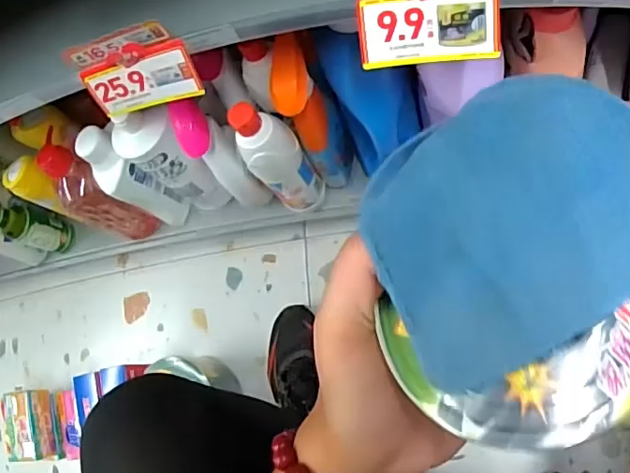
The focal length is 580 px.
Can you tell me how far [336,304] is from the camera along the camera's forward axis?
23.0cm

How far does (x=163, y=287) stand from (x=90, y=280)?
15.0 centimetres

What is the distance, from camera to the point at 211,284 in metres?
0.88

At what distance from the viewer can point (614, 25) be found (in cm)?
68.5

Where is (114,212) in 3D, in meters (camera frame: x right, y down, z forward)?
(-0.267, -0.042, 0.727)

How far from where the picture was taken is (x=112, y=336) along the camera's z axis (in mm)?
908

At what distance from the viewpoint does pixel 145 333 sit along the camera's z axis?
2.921 feet

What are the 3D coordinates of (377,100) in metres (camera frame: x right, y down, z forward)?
(0.057, -0.139, 0.584)

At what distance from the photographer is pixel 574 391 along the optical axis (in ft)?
0.55

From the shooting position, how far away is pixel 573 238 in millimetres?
176

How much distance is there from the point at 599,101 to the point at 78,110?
677 mm

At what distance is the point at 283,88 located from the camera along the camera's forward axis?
0.55 metres

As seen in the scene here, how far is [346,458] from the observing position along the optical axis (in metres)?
0.25

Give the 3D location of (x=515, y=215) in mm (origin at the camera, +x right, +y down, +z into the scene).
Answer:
(70, -8, 195)
